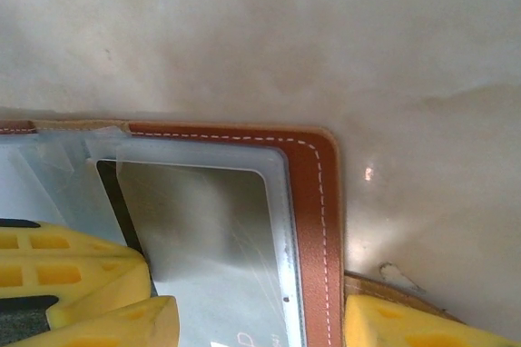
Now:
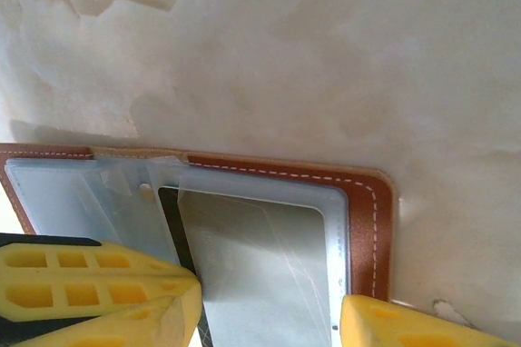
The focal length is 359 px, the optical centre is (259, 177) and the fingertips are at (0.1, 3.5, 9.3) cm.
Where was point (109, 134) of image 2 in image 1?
[49, 106]
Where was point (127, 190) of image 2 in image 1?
[69, 165]
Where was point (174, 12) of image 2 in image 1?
out of view
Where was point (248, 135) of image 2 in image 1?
[184, 98]
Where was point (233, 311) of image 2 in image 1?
[185, 290]
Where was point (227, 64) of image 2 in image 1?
[155, 19]
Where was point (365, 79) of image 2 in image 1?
[293, 26]
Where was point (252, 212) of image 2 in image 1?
[193, 180]
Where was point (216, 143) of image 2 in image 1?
[154, 108]
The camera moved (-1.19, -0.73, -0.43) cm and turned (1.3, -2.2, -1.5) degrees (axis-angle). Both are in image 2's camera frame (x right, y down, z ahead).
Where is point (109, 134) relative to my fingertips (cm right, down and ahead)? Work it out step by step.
In image 1: (49, 106)
Lens distortion: small
With the camera's turn undone = (49, 106) rotated by (-1.3, 2.2, 1.5) degrees = (70, 111)
Shift in x = 70 - 109 = -39 px
Pixels from centre = 70 - 259 = -189 px
Depth = (focal length × move right - pixels from centre × move ahead) / shift = (359 × (-1.19) - (-189) × (-0.43)) / (-39) = (-427.21 - 81.27) / (-39) = -508.48 / (-39) = 13.0 cm
Right of the camera = (x - centre x) × depth / focal length = (109 - 259) × 13.0 / 359 = -5.4 cm
Down from the camera = (y - centre y) × depth / focal length = (134 - 177) × 13.0 / 359 = -1.6 cm
Offset = (right, down, depth) - fingertips = (-5.4, -1.6, 13.0) - (0.1, 3.5, 9.3) = (-5.5, -5.1, 3.7) cm
Would the fingertips close on that exact spot? no
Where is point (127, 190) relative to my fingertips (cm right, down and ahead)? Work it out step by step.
In image 1: (69, 165)
Lens distortion: small
With the camera's turn undone = (69, 165) rotated by (-1.3, 2.2, 1.5) degrees = (87, 169)
Shift in x = 87 - 127 = -40 px
Pixels from centre = 87 - 259 = -172 px
Depth = (focal length × move right - pixels from centre × move ahead) / shift = (359 × (-1.19) - (-172) × (-0.43)) / (-40) = (-427.21 - 73.96) / (-40) = -501.17 / (-40) = 12.5 cm
Right of the camera = (x - centre x) × depth / focal length = (127 - 259) × 12.5 / 359 = -4.6 cm
Down from the camera = (y - centre y) × depth / focal length = (190 - 177) × 12.5 / 359 = 0.5 cm
Offset = (right, down, depth) - fingertips = (-4.6, 0.5, 12.5) - (0.1, 3.5, 9.3) = (-4.7, -3.0, 3.2) cm
Would the fingertips close on that exact spot? no
